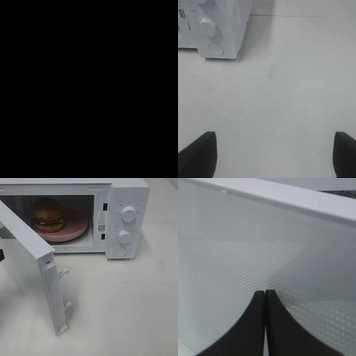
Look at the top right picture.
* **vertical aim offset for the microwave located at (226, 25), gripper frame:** up: 4.6 cm
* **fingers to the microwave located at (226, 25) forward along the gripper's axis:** 37.4 cm
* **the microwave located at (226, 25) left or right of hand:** left
